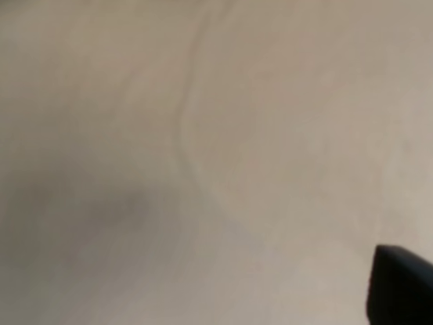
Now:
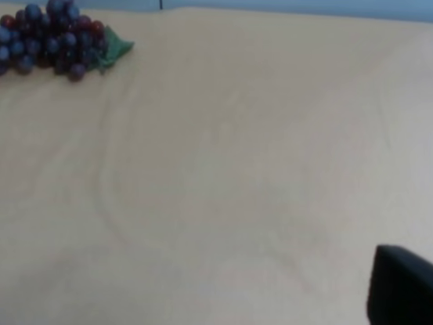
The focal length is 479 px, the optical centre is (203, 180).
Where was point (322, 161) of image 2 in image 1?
[431, 140]
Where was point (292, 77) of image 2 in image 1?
[423, 24]
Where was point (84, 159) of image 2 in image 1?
[171, 86]
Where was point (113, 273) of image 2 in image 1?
[182, 221]
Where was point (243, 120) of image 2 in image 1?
[352, 71]
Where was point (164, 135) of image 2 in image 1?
[260, 72]
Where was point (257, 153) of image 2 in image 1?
[360, 115]
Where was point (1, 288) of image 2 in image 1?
[73, 212]
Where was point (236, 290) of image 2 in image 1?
[303, 267]
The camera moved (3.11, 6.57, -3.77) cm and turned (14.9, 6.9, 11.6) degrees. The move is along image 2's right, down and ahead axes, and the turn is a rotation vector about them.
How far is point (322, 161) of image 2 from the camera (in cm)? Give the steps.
Same point in image 1: (431, 140)
Lens distortion: small
With the camera's turn undone = (431, 140) rotated by (-14.9, -6.9, -11.6) degrees = (364, 226)
Disparity in y = 226 - 161 = 65 px
Pixels from centre = 226 - 180 = 46 px
Depth = (focal length * move down - pixels from centre * move ahead) / disparity = (479 * 6.57 - 46 * (-3.77)) / 65 = (3147.03 - (-173.42)) / 65 = 3320.45 / 65 = 51.1 cm
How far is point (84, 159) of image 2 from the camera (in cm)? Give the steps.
Same point in image 1: (171, 86)
Lens distortion: small
With the camera's turn undone = (171, 86) rotated by (-14.9, -6.9, -11.6) degrees = (107, 225)
Disparity in y = 225 - 159 = 66 px
Pixels from centre = 225 - 180 = 45 px
Depth = (focal length * move down - pixels from centre * move ahead) / disparity = (479 * 6.57 - 45 * (-3.77)) / 66 = (3147.03 - (-169.65)) / 66 = 3316.68 / 66 = 50.3 cm
